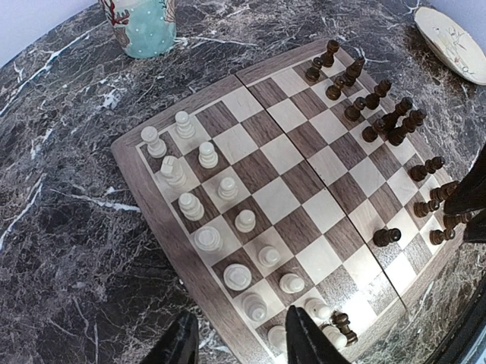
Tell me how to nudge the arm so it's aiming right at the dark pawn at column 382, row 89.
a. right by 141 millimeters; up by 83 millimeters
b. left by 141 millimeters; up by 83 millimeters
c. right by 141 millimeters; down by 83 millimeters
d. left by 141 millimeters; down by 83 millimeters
a

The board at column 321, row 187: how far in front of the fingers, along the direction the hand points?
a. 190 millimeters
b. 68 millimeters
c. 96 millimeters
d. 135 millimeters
d

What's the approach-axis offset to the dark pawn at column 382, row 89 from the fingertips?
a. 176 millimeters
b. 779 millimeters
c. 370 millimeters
a

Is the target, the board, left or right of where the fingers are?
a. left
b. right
b

